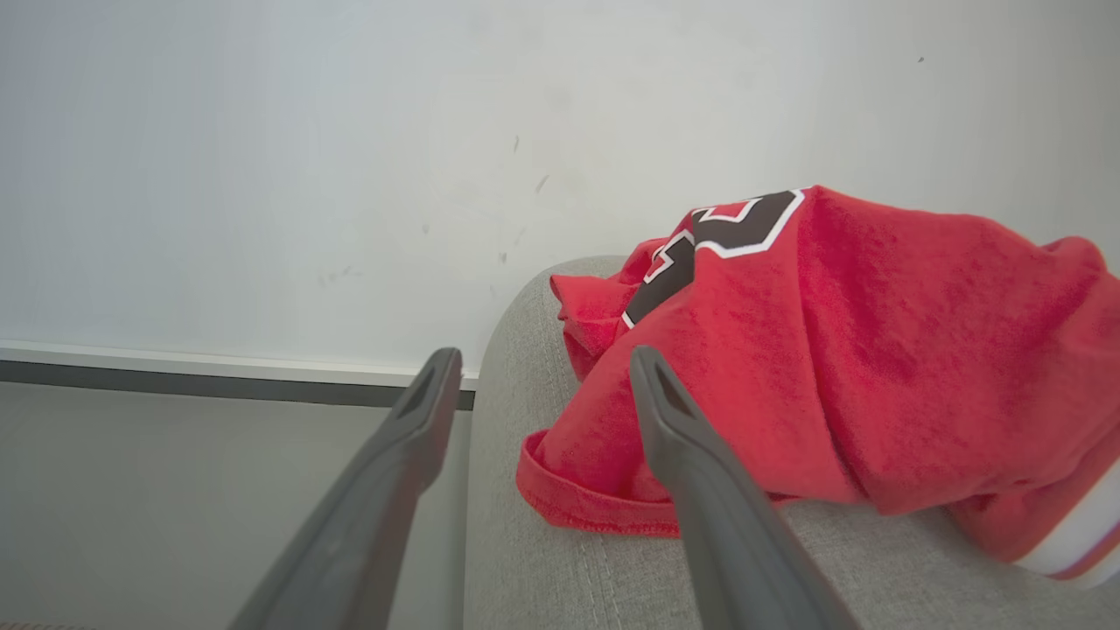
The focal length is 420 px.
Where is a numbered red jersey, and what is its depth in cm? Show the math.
Location: (874, 350)
Edges: (815, 497), (837, 193)
Size in pixels = sqrt((837 - 815)^2 + (497 - 193)^2) = 305 px
True size: about 10.1 cm
Depth = focal length * true size / size in pixels = 420 * 10.1 / 305 = 13.9 cm
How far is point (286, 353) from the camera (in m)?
0.521
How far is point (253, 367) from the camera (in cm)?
51.3
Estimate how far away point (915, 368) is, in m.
0.128
